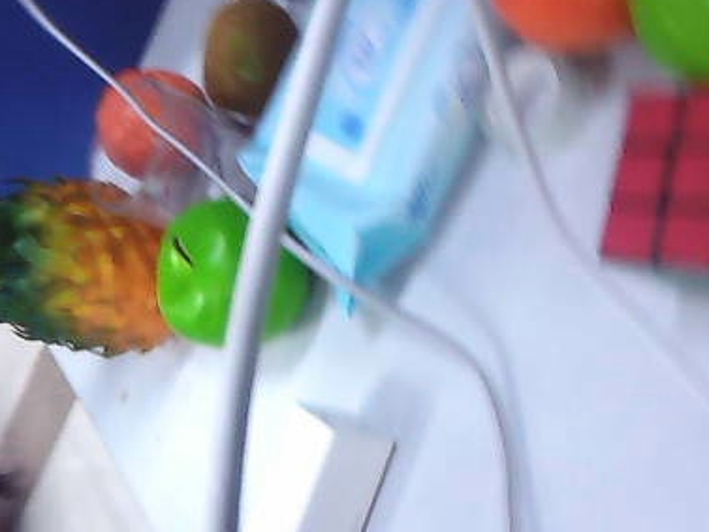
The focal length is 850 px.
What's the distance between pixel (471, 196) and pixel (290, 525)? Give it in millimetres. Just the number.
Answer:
169
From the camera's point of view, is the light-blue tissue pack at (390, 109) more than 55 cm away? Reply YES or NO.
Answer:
NO
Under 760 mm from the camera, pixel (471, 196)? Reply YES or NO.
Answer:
YES
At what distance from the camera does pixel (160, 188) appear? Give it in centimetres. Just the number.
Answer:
48.8
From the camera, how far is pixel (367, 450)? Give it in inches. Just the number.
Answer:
15.2
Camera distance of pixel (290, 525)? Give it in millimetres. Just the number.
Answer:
376
